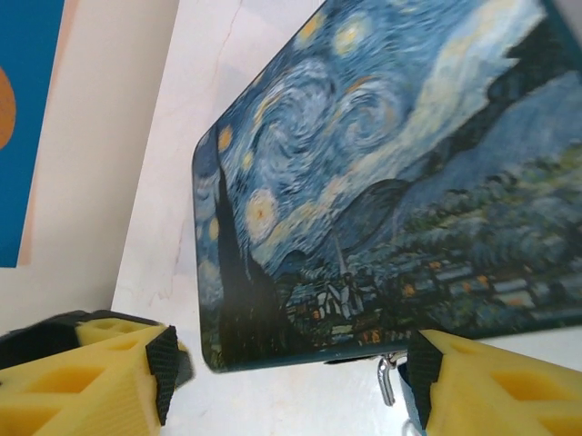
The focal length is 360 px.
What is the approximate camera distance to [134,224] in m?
0.528

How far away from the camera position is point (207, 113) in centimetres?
38.3

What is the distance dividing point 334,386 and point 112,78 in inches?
21.96

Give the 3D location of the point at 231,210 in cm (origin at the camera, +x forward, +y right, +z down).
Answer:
(17.6, -2.8, -0.3)

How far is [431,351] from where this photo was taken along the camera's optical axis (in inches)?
3.16

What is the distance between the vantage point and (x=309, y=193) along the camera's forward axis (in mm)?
133

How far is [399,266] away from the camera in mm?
100

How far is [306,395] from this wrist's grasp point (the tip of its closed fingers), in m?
0.146

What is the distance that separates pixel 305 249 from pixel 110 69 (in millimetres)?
558

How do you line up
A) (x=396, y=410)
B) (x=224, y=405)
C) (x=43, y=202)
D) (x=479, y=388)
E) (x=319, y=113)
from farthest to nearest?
(x=43, y=202), (x=224, y=405), (x=396, y=410), (x=319, y=113), (x=479, y=388)

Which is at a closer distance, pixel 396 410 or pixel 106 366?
pixel 106 366

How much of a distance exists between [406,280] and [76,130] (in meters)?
0.589

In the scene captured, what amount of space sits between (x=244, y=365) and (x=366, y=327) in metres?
0.067

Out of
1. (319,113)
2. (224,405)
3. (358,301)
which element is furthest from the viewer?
(224,405)

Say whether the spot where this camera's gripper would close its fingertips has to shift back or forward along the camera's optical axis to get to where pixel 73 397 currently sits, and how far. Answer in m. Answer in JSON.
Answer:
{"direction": "back", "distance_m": 0.033}

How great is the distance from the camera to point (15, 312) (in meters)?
0.555

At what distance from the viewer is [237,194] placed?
17.3cm

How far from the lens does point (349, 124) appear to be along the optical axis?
0.401 ft

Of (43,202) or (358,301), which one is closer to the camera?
(358,301)

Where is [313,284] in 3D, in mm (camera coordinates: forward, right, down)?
(124, 9, 24)

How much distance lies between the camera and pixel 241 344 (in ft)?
0.498

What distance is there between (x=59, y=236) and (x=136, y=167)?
0.534 ft

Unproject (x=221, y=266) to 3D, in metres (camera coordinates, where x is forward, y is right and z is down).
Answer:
(0.175, -0.033, 0.024)

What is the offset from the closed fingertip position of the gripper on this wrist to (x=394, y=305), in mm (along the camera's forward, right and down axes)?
(5, 28, -9)

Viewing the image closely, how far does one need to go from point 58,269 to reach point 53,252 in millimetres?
30

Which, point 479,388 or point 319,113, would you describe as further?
point 319,113

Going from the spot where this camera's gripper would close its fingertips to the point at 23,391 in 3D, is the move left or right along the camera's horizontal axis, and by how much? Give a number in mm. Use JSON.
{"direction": "left", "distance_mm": 48}
